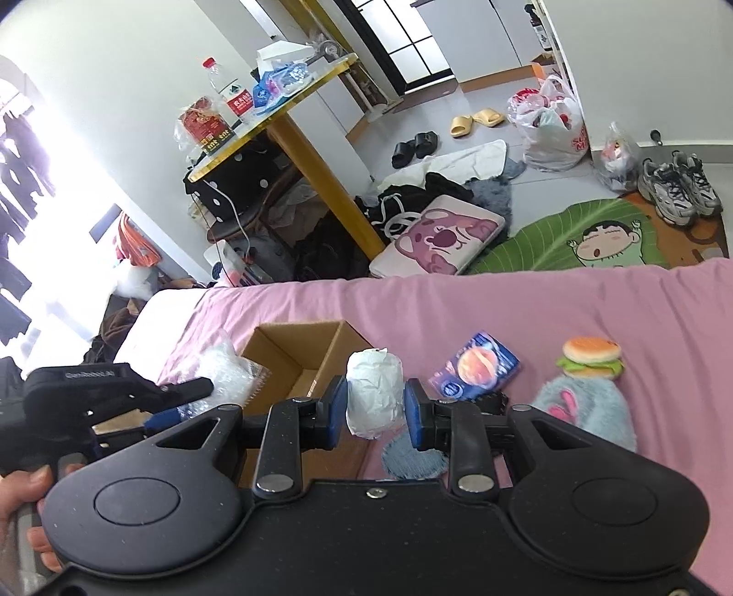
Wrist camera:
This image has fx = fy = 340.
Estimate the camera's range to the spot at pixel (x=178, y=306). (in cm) Roughly 86.8 cm.
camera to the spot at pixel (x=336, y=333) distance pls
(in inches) Roughly 11.9 in.
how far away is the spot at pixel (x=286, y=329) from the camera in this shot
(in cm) Roughly 36.9 cm.
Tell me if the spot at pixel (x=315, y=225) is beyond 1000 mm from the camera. Yes.
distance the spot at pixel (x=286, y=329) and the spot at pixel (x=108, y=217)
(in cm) Roughly 261.2 cm.
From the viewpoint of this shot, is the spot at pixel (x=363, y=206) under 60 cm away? No.
